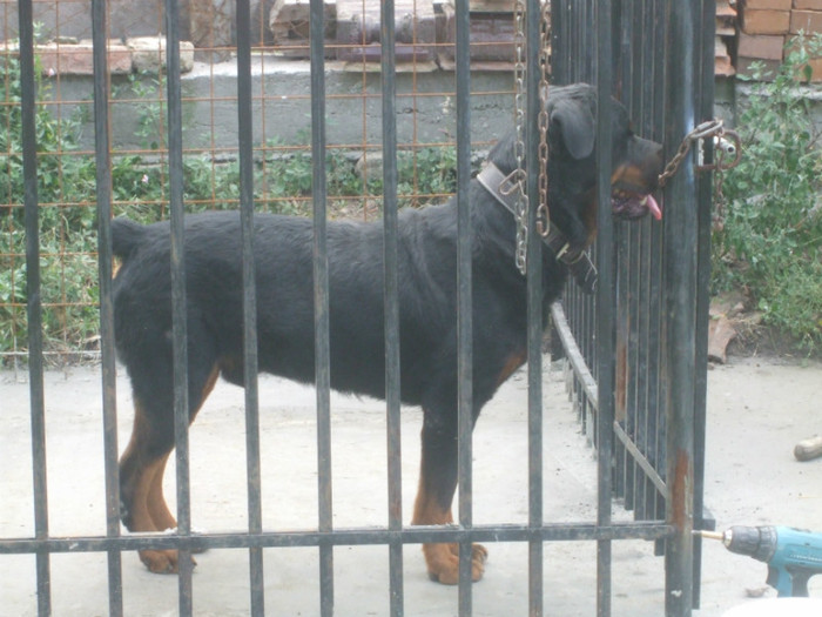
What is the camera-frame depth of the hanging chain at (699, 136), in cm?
334.4
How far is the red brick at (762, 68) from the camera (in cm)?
768.8
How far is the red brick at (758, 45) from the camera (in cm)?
763.7
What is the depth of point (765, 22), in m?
7.586
